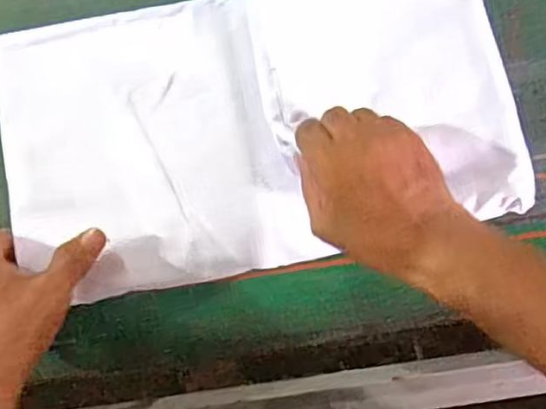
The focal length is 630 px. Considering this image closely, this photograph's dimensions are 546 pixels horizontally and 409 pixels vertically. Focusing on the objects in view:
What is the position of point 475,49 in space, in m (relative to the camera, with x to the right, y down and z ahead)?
(0.160, -0.122, 0.496)

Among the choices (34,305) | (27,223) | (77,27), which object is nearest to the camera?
(34,305)

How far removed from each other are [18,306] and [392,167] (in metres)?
0.254

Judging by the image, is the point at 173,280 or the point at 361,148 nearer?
the point at 361,148

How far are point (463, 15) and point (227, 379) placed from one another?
1.150 ft

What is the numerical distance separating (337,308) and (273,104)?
172mm

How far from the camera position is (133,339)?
509 mm

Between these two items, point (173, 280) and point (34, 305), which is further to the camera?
point (173, 280)

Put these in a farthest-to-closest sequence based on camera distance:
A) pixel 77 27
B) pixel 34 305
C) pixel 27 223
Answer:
pixel 77 27 → pixel 27 223 → pixel 34 305

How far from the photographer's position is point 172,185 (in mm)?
495

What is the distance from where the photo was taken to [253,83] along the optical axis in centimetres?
50.4

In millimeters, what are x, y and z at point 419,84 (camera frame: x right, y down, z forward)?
(114, -94, 491)

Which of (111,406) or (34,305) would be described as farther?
(111,406)

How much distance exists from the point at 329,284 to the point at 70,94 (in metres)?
0.261

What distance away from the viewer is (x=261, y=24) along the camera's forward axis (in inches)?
19.95

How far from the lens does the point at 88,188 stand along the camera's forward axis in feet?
1.600

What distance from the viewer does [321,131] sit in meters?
0.432

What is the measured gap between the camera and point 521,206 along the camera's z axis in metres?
0.481

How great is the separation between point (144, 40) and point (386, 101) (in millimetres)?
207

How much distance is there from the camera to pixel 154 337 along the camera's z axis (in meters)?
0.514

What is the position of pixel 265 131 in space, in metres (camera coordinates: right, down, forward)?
(-0.006, -0.058, 0.500)

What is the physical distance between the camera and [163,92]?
0.507m
